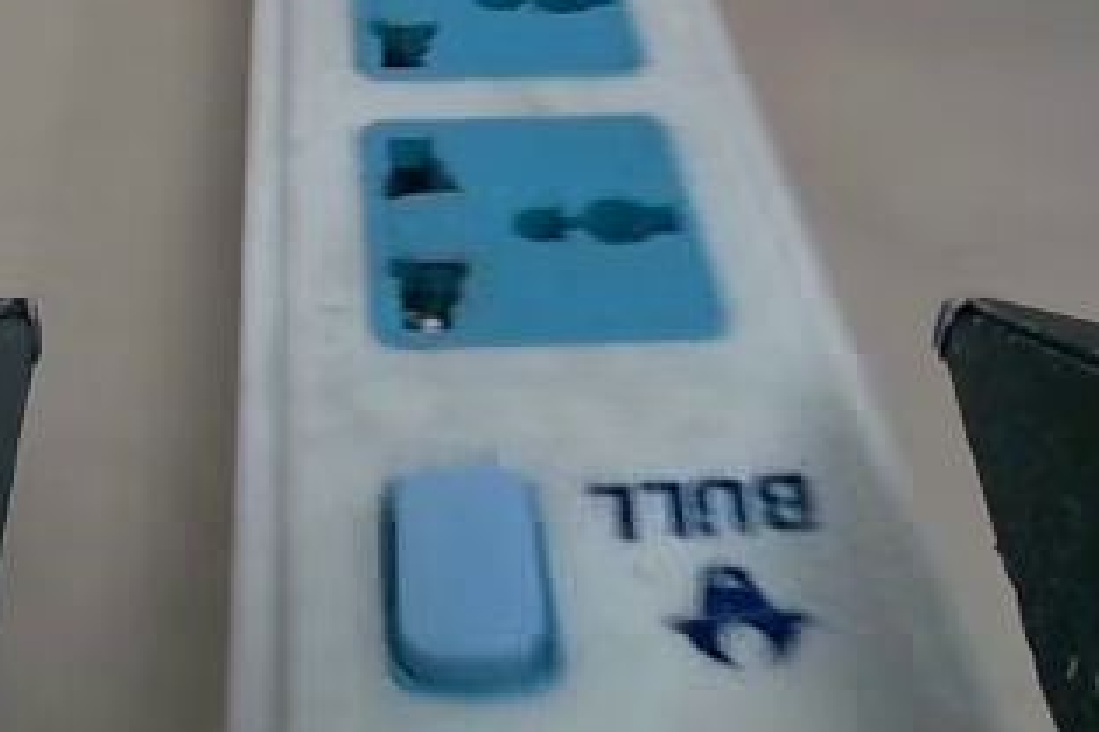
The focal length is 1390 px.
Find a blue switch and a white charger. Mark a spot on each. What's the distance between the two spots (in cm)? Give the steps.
Blue switch: pixel (467, 548), depth ≈ 10.3 cm
White charger: pixel (607, 688), depth ≈ 9.8 cm
Gap in the image plane ≈ 1.3 cm
Depth gap = 10.3 - 9.8 = 0.5 cm
Total distance = √(gap in the image plane² + depth gap²) = √(1.3² + 0.5²) = 1.4 cm
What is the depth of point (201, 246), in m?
0.188
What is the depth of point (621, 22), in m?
0.161
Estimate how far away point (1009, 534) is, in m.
0.101
